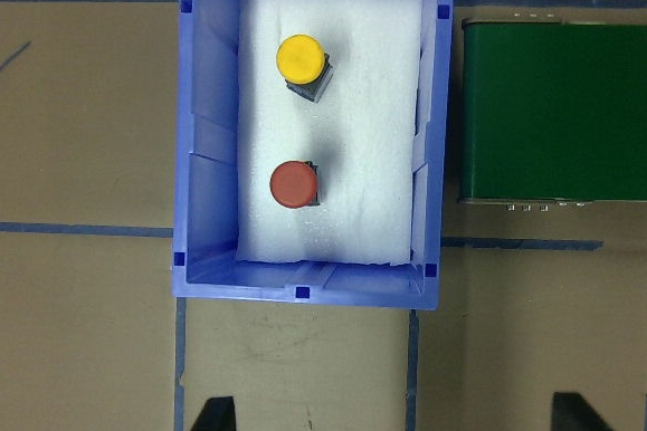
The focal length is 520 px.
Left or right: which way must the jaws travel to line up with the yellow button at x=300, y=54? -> That's left.
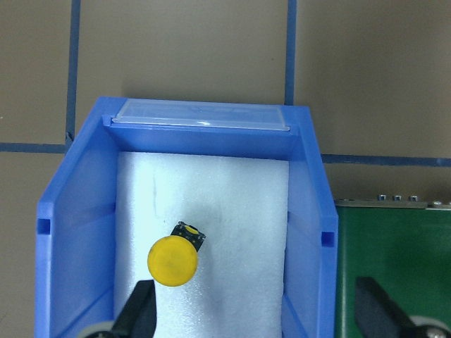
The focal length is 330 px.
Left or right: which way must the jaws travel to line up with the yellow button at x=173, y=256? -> That's left.
